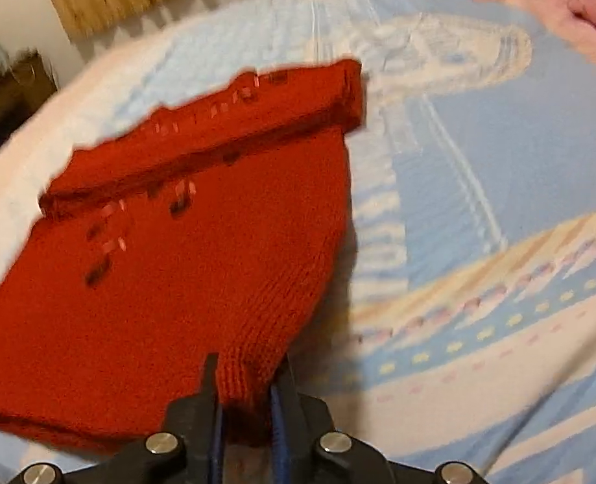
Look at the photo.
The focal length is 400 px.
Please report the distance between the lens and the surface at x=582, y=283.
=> roughly 14.1 centimetres
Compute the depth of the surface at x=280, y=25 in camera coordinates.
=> roughly 75.4 centimetres
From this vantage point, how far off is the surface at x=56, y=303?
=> roughly 26.1 centimetres
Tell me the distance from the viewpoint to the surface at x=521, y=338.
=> roughly 13.6 centimetres
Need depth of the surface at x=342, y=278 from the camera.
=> roughly 19.9 centimetres
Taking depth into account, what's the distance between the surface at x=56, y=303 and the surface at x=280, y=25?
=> roughly 72.1 centimetres
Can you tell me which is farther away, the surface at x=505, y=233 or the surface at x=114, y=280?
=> the surface at x=114, y=280
